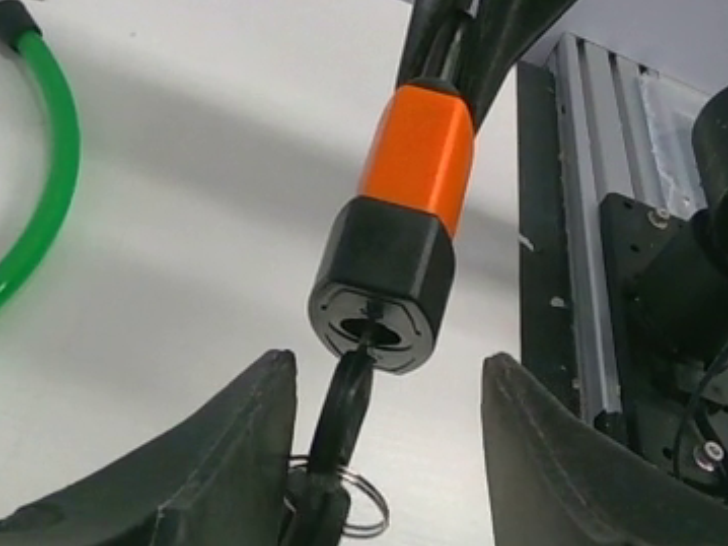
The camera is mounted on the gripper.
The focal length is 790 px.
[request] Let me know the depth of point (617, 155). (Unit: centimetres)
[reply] Roughly 54.0 cm from the viewpoint.
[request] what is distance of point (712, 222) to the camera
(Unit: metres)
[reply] Estimated at 0.347 m.
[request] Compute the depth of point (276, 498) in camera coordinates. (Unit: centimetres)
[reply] I'd say 12.8 cm.
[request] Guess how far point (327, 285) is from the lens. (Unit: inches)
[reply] Close to 5.0 in.
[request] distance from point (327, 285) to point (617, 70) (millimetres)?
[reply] ~581 mm
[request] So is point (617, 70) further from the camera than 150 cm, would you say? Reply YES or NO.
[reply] NO
